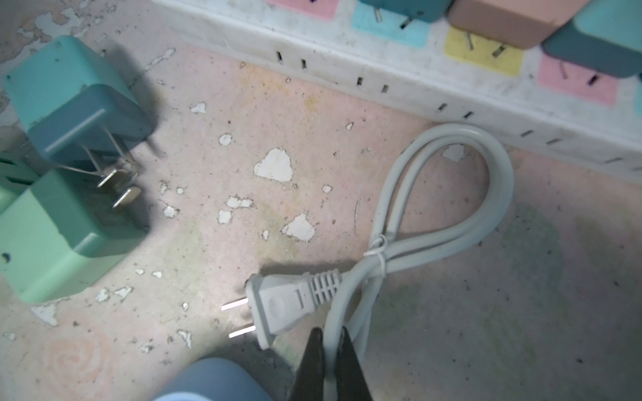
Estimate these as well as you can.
the mint-green cube-shaped plastic plug at <65, 237> observed depth: 3.9 inches
the mint-green cube-shaped plastic plug at <65, 237> L-R distance from jaws: 4.5 inches to the left
the white power strip at <442, 89> sideways distance from gripper: 2.1 inches to the right
forward reach from fingertips to the white power strip at <442, 89>: 2.0 inches
